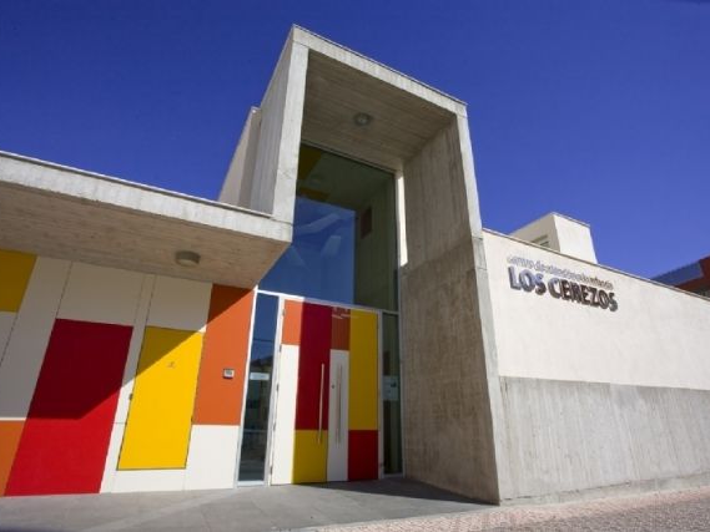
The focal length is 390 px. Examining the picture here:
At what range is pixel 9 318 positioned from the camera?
597cm

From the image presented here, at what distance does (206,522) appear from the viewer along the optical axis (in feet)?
14.2

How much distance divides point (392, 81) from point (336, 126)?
1776mm

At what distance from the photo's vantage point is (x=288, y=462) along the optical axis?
7.01 meters

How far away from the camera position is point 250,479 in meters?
6.67

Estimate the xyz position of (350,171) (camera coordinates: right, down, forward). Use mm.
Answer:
(-122, -2510, 10456)

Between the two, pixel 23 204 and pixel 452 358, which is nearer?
pixel 23 204

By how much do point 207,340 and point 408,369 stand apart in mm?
4113

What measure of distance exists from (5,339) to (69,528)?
3.34m

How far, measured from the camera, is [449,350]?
7333 millimetres

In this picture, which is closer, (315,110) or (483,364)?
(483,364)

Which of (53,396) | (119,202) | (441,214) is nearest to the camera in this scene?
(119,202)

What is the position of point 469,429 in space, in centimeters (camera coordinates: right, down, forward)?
(190, 269, 647)

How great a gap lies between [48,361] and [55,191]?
2853mm

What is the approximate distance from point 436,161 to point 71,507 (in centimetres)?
888

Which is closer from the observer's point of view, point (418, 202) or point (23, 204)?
point (23, 204)

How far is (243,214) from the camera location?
18.5 feet

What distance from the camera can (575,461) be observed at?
6.72 metres

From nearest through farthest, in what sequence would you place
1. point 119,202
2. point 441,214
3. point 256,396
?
point 119,202 < point 256,396 < point 441,214

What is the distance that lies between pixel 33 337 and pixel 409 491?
6.34 m

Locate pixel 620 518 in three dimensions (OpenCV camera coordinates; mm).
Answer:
(3432, 3267, 5042)

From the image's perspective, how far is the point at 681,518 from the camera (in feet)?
16.4

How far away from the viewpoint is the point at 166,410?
6422 millimetres
